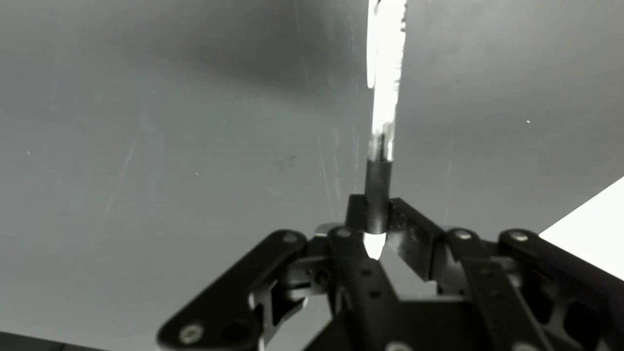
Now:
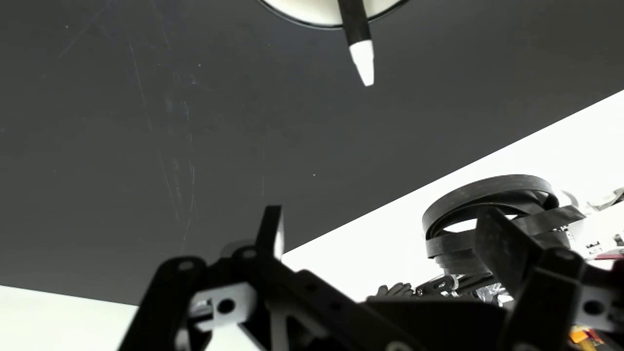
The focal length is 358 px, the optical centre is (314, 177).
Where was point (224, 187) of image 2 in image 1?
[398, 168]
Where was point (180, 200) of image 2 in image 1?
[341, 199]
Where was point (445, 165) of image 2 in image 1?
out of view
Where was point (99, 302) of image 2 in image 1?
out of view
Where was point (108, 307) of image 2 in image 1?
out of view
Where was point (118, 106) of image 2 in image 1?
[271, 43]
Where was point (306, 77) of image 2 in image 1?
out of view
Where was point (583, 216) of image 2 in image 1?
out of view
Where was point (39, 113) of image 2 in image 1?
[185, 76]
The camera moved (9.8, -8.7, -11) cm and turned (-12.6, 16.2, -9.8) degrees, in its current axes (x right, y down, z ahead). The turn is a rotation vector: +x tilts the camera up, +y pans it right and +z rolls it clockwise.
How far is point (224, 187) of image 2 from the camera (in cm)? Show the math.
Same point in image 1: (398, 168)
Lens distortion: small
With the camera's turn undone = (398, 168) rotated by (12.6, -16.2, 9.8) degrees = (303, 95)
Disparity in y = 95 − 187 = -92 px
Pixels from centre = 95 − 177 = -82 px
Depth = (focal length × move down − pixels from centre × move ahead) ÷ disparity = (358 × (-8.7) − (-82) × (-11)) ÷ (-92) = (-3114.6 − 902) ÷ (-92) = -4016.6 ÷ (-92) = 43.7 cm
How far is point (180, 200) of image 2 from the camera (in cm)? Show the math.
Same point in image 1: (341, 199)
Lens distortion: small
With the camera's turn undone = (341, 199) rotated by (12.6, -16.2, 9.8) degrees = (241, 115)
Disparity in y = 115 − 200 = -85 px
Pixels from centre = 115 − 177 = -62 px
Depth = (focal length × move down − pixels from centre × move ahead) ÷ disparity = (358 × (-8.7) − (-62) × (-11)) ÷ (-85) = (-3114.6 − 682) ÷ (-85) = -3796.6 ÷ (-85) = 44.7 cm
